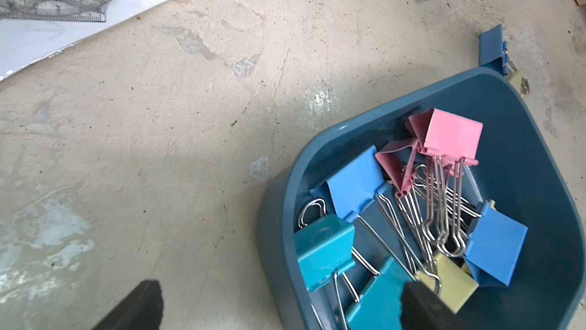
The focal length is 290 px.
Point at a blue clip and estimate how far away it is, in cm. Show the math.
Pixel: (497, 233)
Endpoints: (479, 285), (503, 215)
Apparent span = √((503 − 479)² + (285 − 215)²) = 74 px
Physical span ≈ 5.4 cm
Distance from the camera = focal length × physical span ÷ apparent span = 290 × 5.4 ÷ 74 = 21.2 cm
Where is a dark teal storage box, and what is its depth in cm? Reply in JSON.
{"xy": [518, 317], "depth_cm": 19.6}
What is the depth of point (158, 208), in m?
0.16
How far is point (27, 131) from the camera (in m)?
0.14
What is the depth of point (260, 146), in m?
0.19
